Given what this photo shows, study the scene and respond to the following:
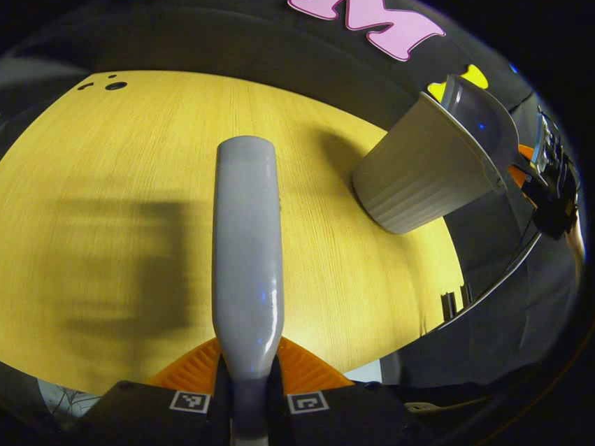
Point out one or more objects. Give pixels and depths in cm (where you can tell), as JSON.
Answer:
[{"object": "bin", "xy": [422, 173]}, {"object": "small grey broom", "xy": [247, 246], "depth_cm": 9.8}, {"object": "dustpan", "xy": [478, 113]}, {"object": "yellow wooden table", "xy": [83, 176]}]

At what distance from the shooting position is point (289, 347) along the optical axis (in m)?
0.108

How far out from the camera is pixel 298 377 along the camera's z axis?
0.079 meters

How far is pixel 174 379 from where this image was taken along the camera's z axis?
6.4cm

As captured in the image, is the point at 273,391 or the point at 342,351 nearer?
the point at 273,391

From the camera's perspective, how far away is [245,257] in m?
0.096

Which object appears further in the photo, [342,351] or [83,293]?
[342,351]

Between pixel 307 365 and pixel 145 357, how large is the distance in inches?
6.19

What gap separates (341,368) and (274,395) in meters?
0.217

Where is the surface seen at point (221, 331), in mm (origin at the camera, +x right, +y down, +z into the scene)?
(-31, 54, 83)

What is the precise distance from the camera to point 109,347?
4.59 inches

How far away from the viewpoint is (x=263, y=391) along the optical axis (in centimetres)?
7.7

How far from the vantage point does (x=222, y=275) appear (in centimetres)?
9.1

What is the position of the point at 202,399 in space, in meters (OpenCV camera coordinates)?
(-0.029, 0.072, 0.051)

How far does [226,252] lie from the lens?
0.311 feet

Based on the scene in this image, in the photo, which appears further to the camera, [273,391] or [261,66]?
[261,66]

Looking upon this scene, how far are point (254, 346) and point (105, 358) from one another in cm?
17.3

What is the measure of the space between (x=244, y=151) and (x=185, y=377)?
0.442 ft
